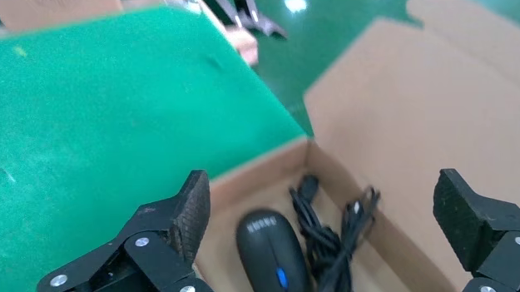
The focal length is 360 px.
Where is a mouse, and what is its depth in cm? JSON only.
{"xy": [270, 255], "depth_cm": 34.8}
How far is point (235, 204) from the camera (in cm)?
41.6
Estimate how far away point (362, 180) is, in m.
0.372
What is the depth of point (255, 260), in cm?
34.8
